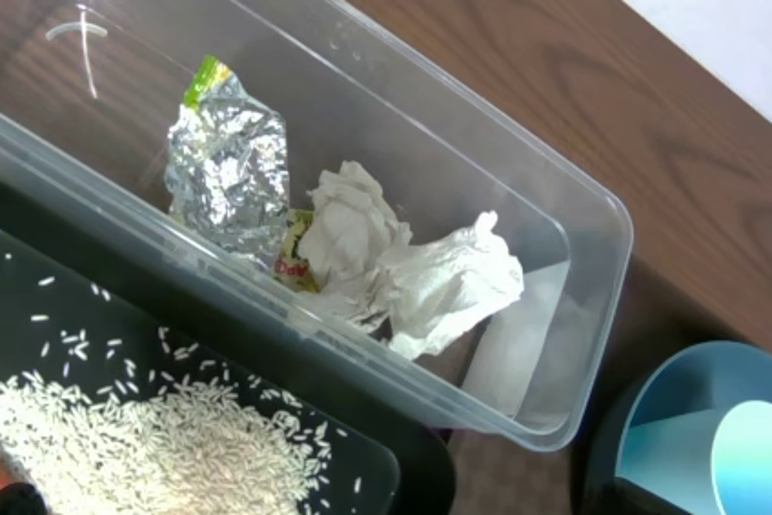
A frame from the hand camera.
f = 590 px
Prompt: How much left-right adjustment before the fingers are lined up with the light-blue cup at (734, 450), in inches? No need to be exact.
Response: 9 right

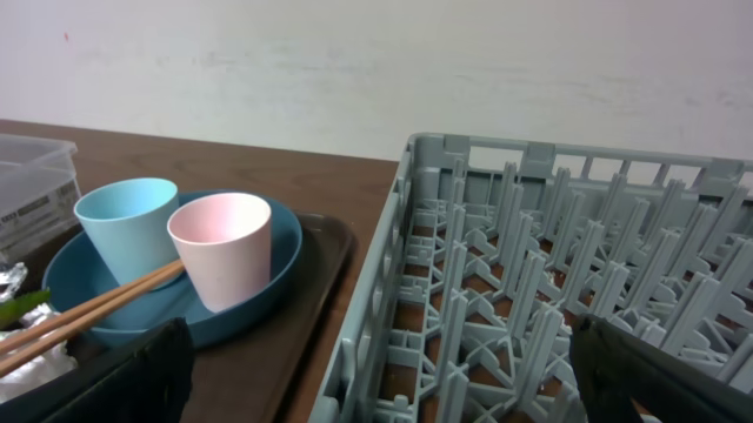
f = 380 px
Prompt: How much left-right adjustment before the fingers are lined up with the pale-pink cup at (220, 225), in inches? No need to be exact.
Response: 5 left

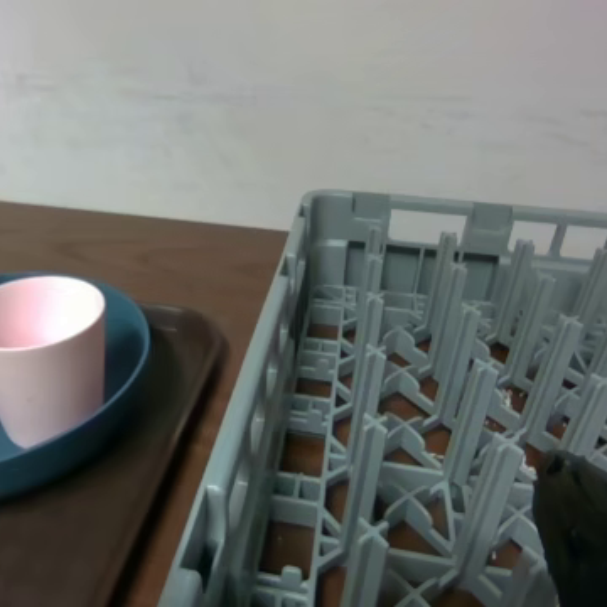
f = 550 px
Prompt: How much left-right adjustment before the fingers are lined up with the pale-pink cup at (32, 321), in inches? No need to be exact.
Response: 5 left

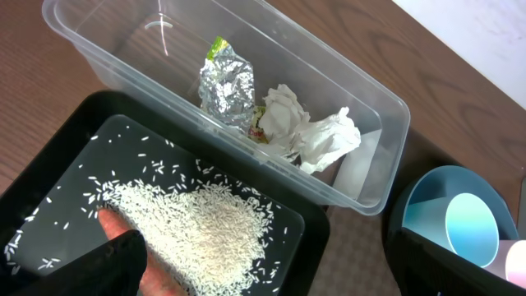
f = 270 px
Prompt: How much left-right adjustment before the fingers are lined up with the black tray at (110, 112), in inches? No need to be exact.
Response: 6 left

